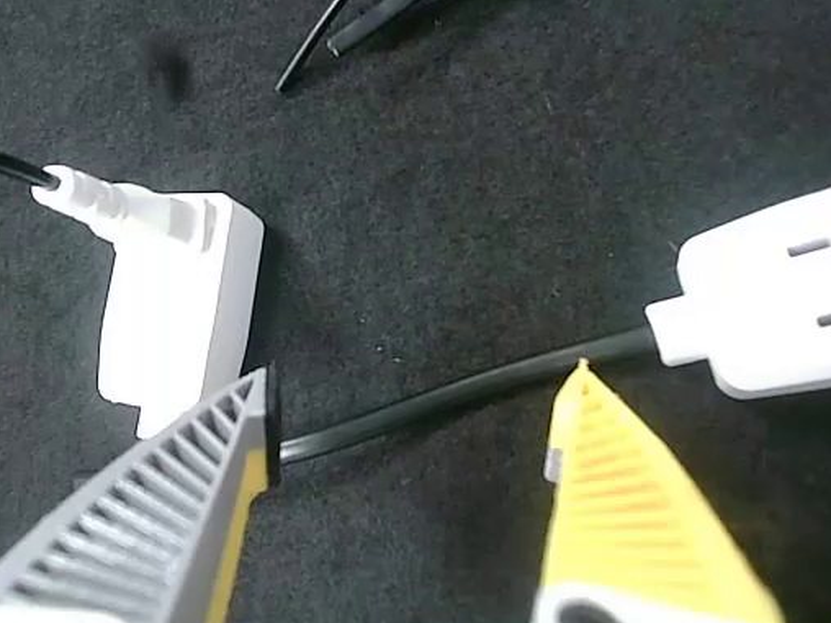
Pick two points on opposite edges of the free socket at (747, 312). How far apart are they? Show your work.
Actual size: about 3.1 cm
Opposite edges: (747, 216), (747, 399)
Size in the image = 399 - 216 = 183 px
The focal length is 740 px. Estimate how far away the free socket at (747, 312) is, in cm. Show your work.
Depth = focal length * actual size / size in the image = 740 * 3.1 / 183 = 12.5 cm
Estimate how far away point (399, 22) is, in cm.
18.2
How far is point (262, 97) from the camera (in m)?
0.190
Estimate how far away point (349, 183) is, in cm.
17.4
